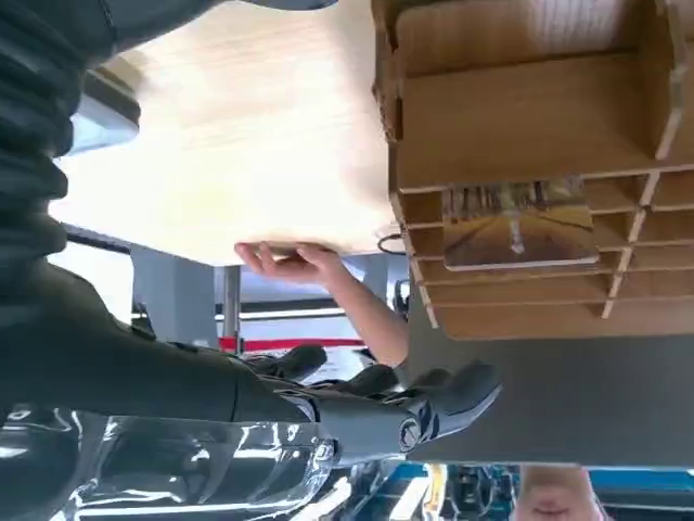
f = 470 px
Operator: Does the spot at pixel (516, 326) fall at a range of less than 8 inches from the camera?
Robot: No.
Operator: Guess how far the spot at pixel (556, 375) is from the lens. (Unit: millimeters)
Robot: Approximately 357 millimeters.
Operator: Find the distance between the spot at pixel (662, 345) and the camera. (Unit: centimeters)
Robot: Approximately 35.0 centimeters.
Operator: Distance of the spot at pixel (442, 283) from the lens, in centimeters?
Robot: Approximately 25.0 centimeters.
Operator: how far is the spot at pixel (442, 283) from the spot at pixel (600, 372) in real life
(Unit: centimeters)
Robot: Approximately 19.3 centimeters.
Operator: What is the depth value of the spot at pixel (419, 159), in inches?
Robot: Approximately 7.5 inches.
